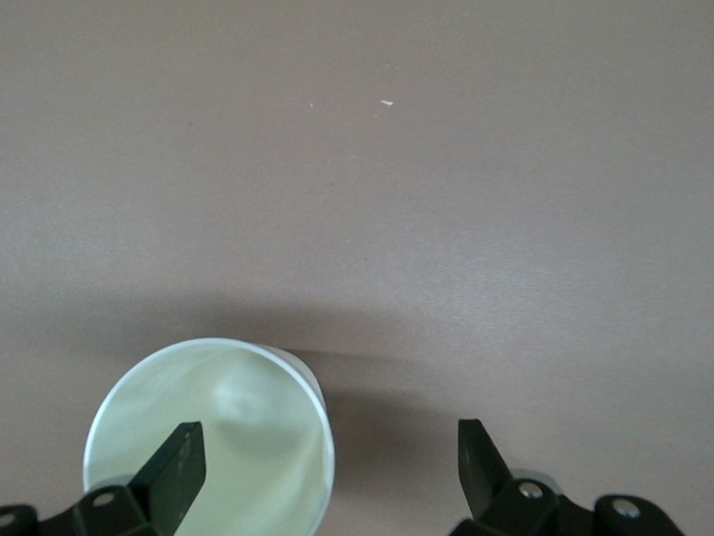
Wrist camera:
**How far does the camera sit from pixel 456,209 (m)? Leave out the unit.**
0.217

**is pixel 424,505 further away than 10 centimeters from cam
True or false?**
true

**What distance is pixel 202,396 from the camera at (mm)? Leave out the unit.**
202

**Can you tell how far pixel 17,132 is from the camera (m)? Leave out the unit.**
0.228

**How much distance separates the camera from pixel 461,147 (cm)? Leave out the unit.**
22.0

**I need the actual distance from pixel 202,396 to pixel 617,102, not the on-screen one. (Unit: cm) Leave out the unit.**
25.3

